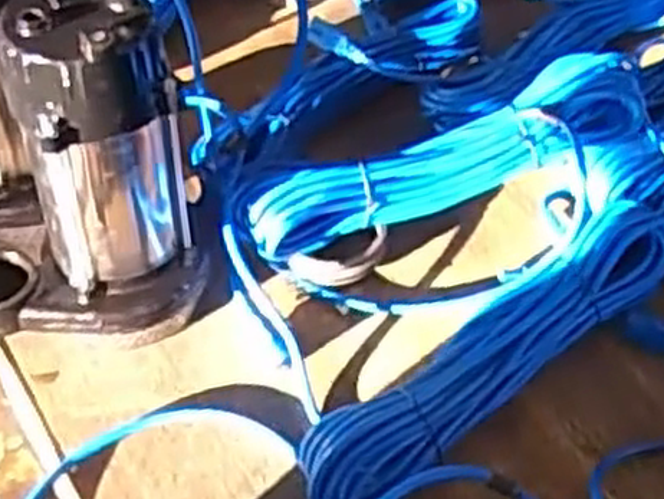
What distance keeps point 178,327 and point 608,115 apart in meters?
0.39

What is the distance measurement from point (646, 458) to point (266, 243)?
318mm

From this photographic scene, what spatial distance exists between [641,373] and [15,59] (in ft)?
1.62

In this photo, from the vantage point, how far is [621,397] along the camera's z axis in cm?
75.0

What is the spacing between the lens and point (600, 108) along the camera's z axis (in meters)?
0.83

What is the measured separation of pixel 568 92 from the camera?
825 millimetres

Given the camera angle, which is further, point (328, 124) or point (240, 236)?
point (328, 124)

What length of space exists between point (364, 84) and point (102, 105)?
365 millimetres

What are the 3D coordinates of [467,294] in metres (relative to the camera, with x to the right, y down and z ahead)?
(0.108, 0.035, 0.796)

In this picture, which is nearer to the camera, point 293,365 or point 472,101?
point 293,365

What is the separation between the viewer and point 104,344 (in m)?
0.78

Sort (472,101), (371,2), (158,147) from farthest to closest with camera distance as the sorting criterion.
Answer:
(371,2)
(472,101)
(158,147)

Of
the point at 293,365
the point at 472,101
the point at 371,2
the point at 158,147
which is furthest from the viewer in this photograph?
the point at 371,2

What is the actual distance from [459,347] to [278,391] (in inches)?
5.37

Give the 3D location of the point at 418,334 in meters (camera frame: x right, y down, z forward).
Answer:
(0.068, 0.065, 0.787)

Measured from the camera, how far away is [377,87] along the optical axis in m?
0.91

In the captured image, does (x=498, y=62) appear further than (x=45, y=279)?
Yes

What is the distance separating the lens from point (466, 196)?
81.9cm

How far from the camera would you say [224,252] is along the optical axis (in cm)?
77.5

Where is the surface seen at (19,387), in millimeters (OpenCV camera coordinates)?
(-222, 97, 767)

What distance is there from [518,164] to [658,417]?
0.752 ft

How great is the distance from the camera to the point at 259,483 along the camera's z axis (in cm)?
70.3

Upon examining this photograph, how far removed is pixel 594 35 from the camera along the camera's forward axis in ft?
3.28
